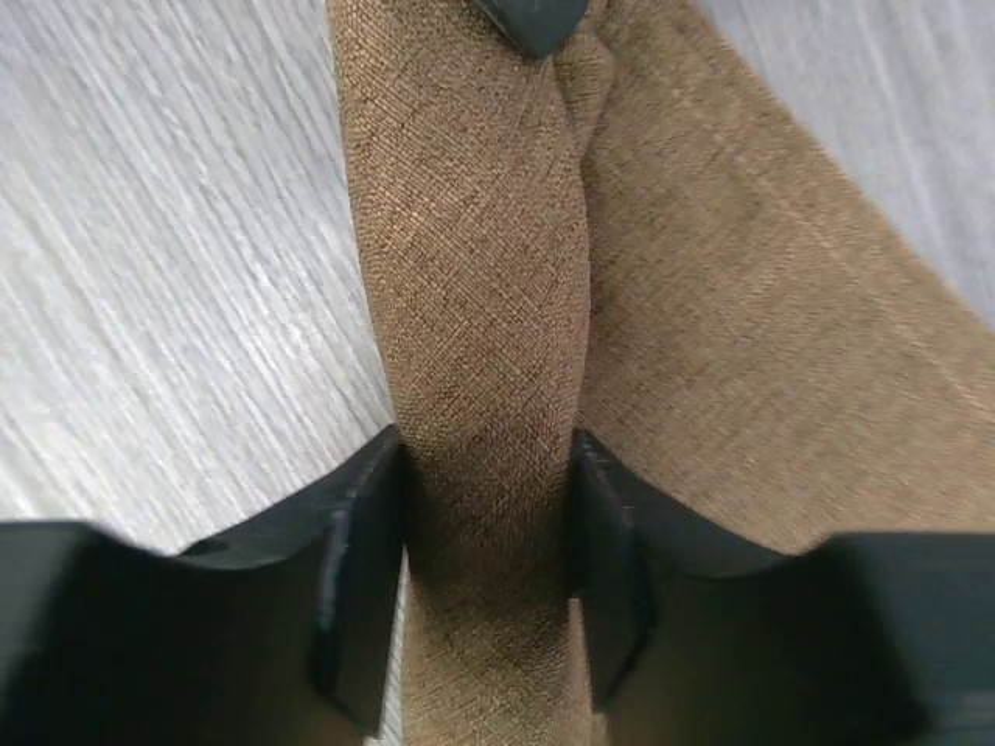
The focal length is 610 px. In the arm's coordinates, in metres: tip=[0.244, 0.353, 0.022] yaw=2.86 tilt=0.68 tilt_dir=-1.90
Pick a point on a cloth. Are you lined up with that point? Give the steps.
Cloth: at (613, 247)
Spot straight below the gripper: (488, 445)
Error right in the picture ≈ 0.029 m
Error up in the picture ≈ 0.048 m
Picture right, in the arm's axes = (cos(yaw), sin(yaw)) = (cos(2.86), sin(2.86)) = (-0.961, 0.278)
Picture up, in the arm's axes = (-sin(yaw), cos(yaw)) = (-0.278, -0.961)
Move = error right · picture right + error up · picture up = 0.029 · (-0.961, 0.278) + 0.048 · (-0.278, -0.961) = (-0.041, -0.038) m
Target = tip + move = (0.244, 0.353) + (-0.041, -0.038) = (0.203, 0.315) m
Distance to move = √((-0.041)² + (-0.038)²) = 0.056 m
Lined up (within 0.02 m)? 0.056 ≥ 0.02, so no
